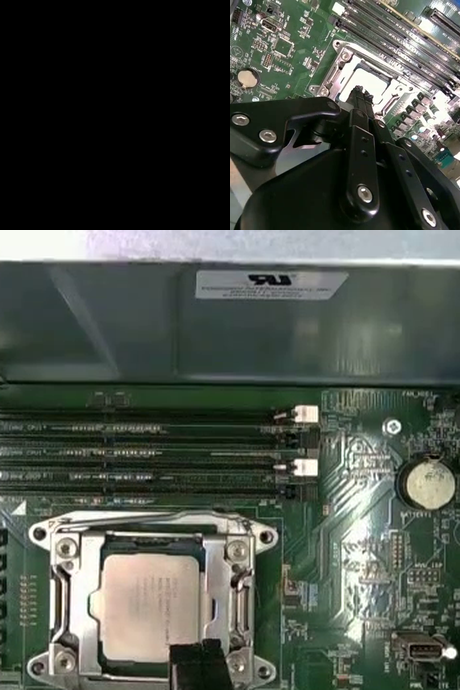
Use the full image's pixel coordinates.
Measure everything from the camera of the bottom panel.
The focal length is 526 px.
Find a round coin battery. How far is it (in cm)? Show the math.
Position in the image: (430, 483)
Endpoints: (396, 483), (456, 483)
Apparent size = 456 - 396 = 60 px
Real size ≈ 2.4 cm
Depth = focal length · real size / apparent size = 526 · 2.4 / 60 = 21.0 cm
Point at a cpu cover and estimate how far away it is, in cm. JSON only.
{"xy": [239, 596], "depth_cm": 21.1}
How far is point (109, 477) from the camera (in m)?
0.22
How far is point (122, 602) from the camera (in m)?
0.21
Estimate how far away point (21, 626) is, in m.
0.22
